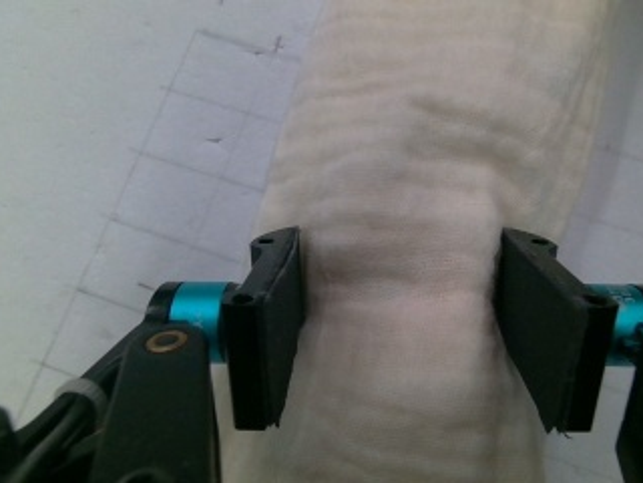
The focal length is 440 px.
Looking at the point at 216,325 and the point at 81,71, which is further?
the point at 81,71

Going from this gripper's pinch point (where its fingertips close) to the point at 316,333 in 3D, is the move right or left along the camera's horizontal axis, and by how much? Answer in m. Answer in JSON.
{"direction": "left", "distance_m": 0.020}

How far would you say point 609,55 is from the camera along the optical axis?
0.114m

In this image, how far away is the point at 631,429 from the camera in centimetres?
6.2

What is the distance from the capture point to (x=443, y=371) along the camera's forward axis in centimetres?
8.2

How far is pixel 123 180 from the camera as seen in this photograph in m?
0.123

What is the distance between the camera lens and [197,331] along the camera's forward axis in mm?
70

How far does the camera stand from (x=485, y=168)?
8.9 cm

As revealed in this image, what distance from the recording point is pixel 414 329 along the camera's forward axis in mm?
84

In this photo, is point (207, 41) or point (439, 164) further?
point (207, 41)

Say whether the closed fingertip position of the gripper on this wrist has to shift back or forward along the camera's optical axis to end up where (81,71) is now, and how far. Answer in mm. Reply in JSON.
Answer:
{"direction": "forward", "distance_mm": 18}

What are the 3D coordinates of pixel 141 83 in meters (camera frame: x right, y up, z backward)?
(-0.051, 0.045, -0.128)

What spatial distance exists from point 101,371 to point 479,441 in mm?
67

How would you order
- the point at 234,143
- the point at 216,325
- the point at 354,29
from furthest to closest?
1. the point at 234,143
2. the point at 354,29
3. the point at 216,325

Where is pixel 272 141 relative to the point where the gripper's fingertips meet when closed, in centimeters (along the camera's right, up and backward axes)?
(-3.2, 3.5, -0.9)

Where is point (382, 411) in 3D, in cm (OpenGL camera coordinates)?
(1.2, -3.2, -8.2)

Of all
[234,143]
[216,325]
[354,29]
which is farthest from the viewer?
[234,143]

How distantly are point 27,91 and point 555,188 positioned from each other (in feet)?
0.475

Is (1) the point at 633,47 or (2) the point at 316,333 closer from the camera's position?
(2) the point at 316,333

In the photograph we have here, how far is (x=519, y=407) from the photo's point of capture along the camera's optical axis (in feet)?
0.275

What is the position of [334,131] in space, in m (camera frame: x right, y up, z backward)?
(0.003, 0.024, -0.095)

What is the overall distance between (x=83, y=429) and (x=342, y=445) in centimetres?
4.6

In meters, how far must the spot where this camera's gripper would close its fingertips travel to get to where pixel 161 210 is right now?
0.063

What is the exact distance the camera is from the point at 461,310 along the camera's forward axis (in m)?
0.085

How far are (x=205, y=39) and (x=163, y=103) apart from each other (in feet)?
0.075

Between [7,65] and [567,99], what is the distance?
152 mm

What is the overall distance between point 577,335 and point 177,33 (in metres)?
0.129
